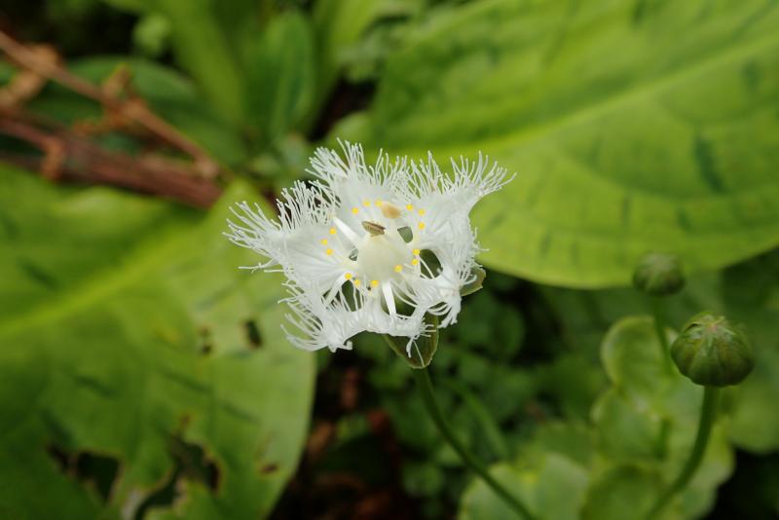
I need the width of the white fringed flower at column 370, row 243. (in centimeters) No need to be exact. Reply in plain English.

From the image, the width of the white fringed flower at column 370, row 243 is estimated at 3 cm.

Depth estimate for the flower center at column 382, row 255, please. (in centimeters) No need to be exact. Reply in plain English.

The estimated depth of the flower center at column 382, row 255 from the camera is 13 cm.

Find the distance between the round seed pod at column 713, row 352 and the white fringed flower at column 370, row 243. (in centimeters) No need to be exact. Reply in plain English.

The real-world distance between the round seed pod at column 713, row 352 and the white fringed flower at column 370, row 243 is approximately 4 cm.

